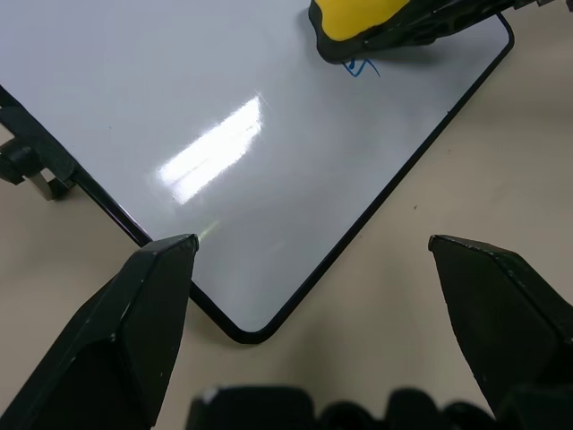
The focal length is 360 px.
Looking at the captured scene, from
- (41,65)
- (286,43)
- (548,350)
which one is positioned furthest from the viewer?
(286,43)

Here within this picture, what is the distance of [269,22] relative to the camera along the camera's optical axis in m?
0.161

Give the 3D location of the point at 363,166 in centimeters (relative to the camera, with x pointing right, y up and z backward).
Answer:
(3.6, 2.4, -16.9)

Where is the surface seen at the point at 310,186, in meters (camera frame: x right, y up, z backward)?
(0.010, 0.013, -0.155)

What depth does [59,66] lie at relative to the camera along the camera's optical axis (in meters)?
0.120

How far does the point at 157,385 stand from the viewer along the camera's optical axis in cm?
7.2

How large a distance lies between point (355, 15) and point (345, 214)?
0.094 meters

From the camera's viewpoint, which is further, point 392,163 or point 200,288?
point 392,163

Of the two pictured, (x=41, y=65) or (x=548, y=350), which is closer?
(x=548, y=350)

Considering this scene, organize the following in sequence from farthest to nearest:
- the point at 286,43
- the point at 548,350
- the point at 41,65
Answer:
1. the point at 286,43
2. the point at 41,65
3. the point at 548,350

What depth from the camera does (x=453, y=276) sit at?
93 mm

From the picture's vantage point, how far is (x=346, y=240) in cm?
15.6

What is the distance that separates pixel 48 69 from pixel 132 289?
9.8 cm

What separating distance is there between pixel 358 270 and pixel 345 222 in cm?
2.2

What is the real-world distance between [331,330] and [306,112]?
0.097 metres

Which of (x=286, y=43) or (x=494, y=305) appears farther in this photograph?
(x=286, y=43)

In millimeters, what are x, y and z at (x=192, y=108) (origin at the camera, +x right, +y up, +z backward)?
(-37, 42, -138)

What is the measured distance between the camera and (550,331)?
2.37 inches

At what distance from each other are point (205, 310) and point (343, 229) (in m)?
0.068

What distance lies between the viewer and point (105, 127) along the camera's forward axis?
12.3 cm

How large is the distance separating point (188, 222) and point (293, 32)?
0.104 meters

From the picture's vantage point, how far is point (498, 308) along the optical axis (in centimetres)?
7.3

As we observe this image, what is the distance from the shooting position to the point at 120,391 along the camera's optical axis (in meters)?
0.063
